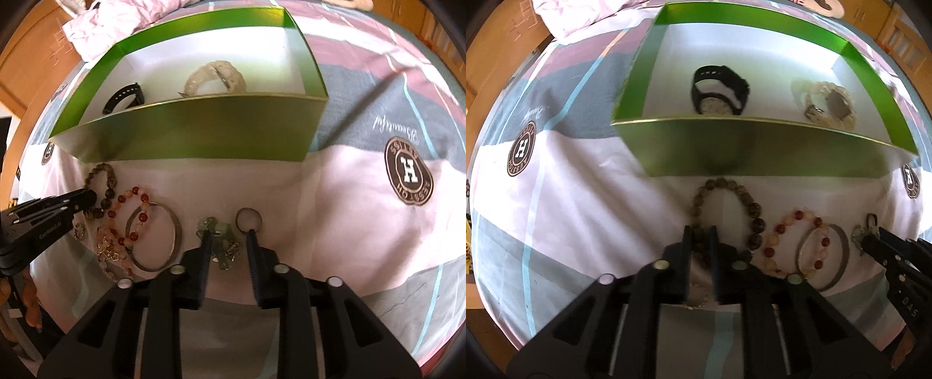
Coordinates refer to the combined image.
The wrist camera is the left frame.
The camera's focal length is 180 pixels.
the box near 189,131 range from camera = 11.6 centimeters.
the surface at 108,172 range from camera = 16.9 centimeters.
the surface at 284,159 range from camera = 14.1 centimeters.
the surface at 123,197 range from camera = 15.7 centimeters.
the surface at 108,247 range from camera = 13.6 centimeters.
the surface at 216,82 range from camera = 18.8 centimeters.
